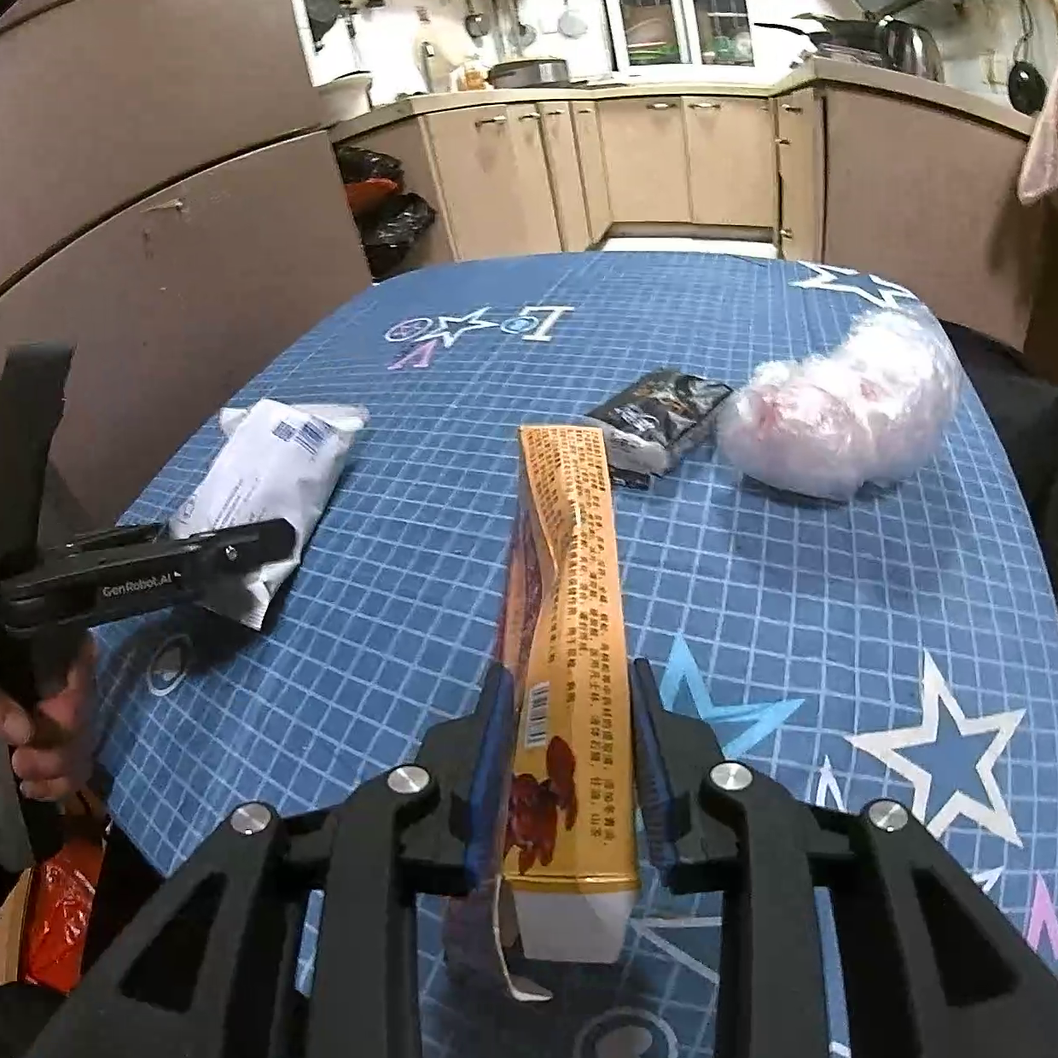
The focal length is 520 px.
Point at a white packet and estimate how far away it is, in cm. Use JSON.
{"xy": [281, 462], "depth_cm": 22.2}
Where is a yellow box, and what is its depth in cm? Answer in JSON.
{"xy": [570, 867], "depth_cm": 7.9}
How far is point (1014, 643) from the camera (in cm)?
14.3
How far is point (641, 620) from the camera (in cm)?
17.9
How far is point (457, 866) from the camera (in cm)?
6.2
